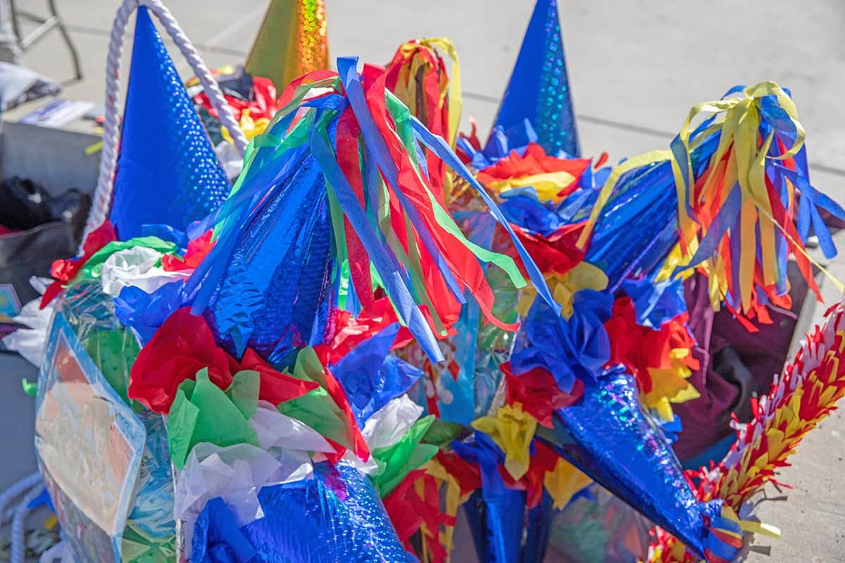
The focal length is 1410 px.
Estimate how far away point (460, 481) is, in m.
1.56
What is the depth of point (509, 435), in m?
1.51
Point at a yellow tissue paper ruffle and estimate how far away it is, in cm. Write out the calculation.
Pixel: (565, 287)
Edge pixels: (516, 305), (604, 274)
Size in the image = √((604 − 516)² + (305 − 274)²) = 93 px
Actual size ≈ 9.8 cm
Distance from the camera = focal length × actual size ÷ size in the image = 1410 × 9.8 ÷ 93 = 148.6 cm
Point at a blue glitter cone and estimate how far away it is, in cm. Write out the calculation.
Pixel: (161, 147)
Edge pixels: (144, 8), (172, 226)
Size in the image = √((172 − 144)² + (226 − 8)²) = 220 px
Actual size ≈ 23.0 cm
Distance from the camera = focal length × actual size ÷ size in the image = 1410 × 23.0 ÷ 220 = 147.4 cm
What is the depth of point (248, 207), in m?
1.25
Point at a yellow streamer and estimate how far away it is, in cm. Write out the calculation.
Pixel: (452, 84)
Edge pixels: (443, 37), (453, 148)
Size in the image = √((453 − 443)² + (148 − 37)²) = 111 px
Actual size ≈ 12.1 cm
Distance from the camera = focal length × actual size ÷ size in the image = 1410 × 12.1 ÷ 111 = 153.7 cm
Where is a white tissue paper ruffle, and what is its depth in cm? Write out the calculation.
Pixel: (136, 271)
Edge pixels: (100, 271), (191, 270)
Size in the image = √((191 − 100)² + (271 − 270)²) = 91 px
Actual size ≈ 9.0 cm
Distance from the camera = focal length × actual size ÷ size in the image = 1410 × 9.0 ÷ 91 = 139.5 cm
